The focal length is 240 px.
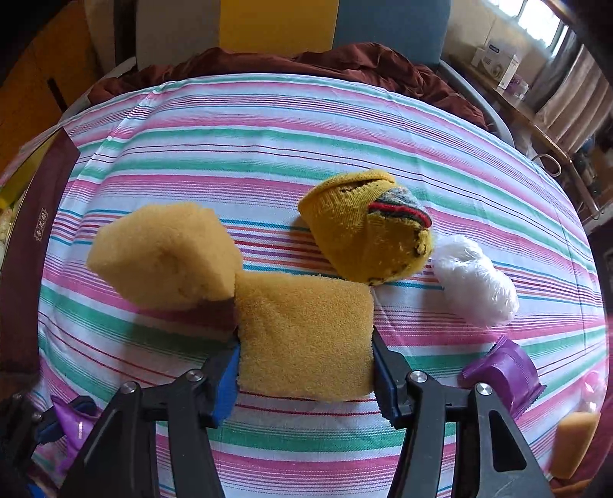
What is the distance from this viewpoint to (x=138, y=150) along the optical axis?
0.171 metres

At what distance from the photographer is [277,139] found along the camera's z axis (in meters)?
0.185

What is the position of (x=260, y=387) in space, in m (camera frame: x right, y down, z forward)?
(-0.019, 0.051, 0.090)

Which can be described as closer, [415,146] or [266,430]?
[266,430]

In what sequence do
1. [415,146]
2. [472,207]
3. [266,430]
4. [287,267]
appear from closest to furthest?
1. [266,430]
2. [287,267]
3. [472,207]
4. [415,146]

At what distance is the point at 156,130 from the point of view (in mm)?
183

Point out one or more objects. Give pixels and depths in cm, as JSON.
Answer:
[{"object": "flat yellow sponge", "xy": [305, 337], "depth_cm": 9.5}, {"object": "rolled yellow sock", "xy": [364, 226], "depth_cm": 11.5}]

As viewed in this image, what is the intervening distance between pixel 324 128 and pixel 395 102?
0.141 m

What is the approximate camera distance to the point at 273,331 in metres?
0.095

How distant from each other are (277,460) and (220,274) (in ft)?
0.337

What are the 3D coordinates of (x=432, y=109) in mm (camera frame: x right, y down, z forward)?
(189, -235, 253)

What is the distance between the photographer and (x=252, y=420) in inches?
4.07

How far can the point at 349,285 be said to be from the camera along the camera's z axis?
0.106m

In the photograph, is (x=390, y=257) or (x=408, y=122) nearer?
(x=390, y=257)

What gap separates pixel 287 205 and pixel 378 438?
0.523 feet

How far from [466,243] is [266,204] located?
137 mm

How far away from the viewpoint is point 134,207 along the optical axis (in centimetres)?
14.5

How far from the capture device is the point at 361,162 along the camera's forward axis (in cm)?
18.4
